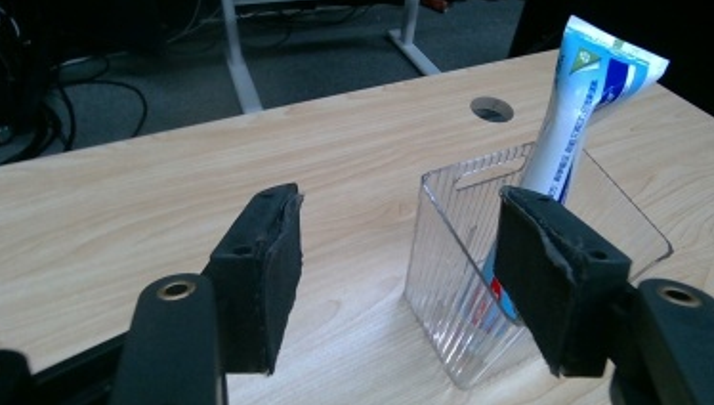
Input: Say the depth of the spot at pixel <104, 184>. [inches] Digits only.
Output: 14.1
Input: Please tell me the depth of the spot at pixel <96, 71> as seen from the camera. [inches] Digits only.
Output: 61.1
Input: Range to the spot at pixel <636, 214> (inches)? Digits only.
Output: 8.9
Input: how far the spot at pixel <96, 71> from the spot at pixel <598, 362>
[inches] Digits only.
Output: 73.9
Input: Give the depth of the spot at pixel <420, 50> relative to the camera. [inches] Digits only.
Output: 72.6
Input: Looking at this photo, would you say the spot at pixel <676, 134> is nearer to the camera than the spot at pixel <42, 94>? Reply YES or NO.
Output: YES
